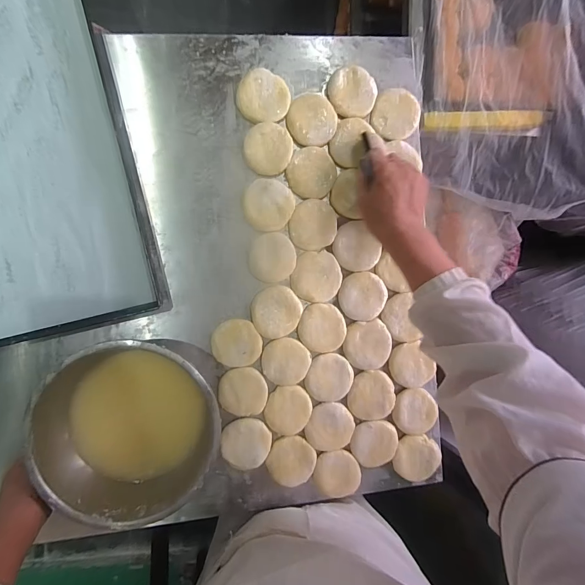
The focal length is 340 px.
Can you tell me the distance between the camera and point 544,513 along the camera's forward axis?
0.237 metres

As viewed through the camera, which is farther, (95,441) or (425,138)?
(425,138)

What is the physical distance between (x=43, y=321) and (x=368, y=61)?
693 millimetres

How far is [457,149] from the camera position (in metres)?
0.655

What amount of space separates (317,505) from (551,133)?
31.93 inches

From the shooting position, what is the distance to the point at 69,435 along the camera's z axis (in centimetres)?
46.1

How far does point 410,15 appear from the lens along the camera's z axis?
0.651 metres

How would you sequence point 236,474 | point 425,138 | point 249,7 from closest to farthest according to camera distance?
point 236,474
point 425,138
point 249,7

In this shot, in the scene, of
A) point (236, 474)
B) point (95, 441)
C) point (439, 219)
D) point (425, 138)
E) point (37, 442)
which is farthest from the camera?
point (439, 219)

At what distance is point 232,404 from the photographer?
1.806ft

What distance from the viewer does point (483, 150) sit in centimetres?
67.3

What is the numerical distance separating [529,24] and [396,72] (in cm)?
28.6

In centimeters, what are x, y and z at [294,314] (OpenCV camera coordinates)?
(0.2, 3.7, 57.0)

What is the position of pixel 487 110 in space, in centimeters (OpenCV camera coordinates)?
(36.0, -33.6, 64.6)

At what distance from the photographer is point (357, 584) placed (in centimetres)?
29.0

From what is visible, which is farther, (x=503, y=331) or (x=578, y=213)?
(x=578, y=213)

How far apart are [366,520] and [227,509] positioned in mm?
235

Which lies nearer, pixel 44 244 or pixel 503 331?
pixel 503 331

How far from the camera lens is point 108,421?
1.575ft

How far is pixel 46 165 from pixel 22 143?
49mm

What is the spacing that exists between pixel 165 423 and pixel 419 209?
497 millimetres

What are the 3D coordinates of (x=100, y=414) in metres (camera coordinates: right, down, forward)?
(-0.277, 0.177, 0.473)

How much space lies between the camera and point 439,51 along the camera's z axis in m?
0.632
